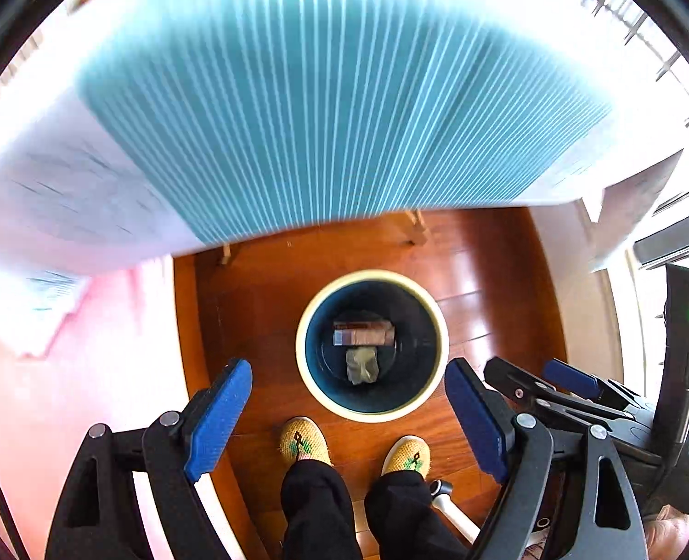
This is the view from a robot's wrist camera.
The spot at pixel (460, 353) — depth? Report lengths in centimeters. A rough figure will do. 67 centimeters.
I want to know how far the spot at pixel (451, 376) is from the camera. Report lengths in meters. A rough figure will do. 0.10 meters.
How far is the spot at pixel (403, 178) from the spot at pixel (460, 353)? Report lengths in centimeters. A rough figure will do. 63 centimeters.
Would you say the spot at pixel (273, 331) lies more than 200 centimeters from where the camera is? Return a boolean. False
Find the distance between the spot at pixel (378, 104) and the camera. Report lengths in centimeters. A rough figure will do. 10 centimeters.
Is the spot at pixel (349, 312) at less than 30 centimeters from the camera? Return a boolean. False
